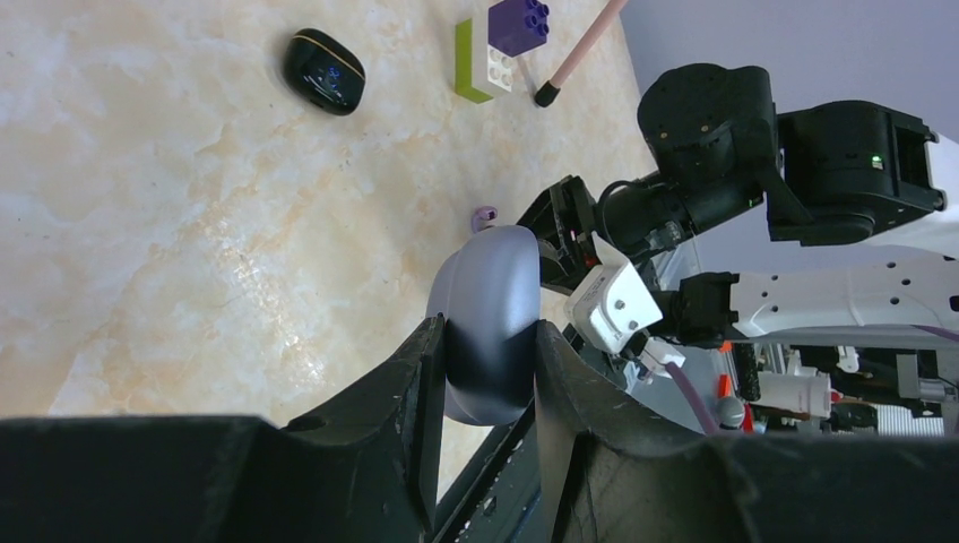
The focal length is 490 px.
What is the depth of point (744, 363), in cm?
109.8
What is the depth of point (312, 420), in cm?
7.6
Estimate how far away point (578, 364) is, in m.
0.108
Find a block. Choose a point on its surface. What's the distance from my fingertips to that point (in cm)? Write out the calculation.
Where the fingertips would meet: at (487, 335), depth ≈ 14.9 cm
Block: at (508, 28), depth ≈ 40.1 cm
Forward = object depth − fingertip depth = 40.1 − 14.9 = 25.2 cm
Right of the fingertips ≈ 1.7 cm
Down from the fingertips ≈ -21.9 cm
Straight-line distance = √(forward² + right² + down²) = √(25.2² + 1.7² + (-21.9)²) = 33.4 cm
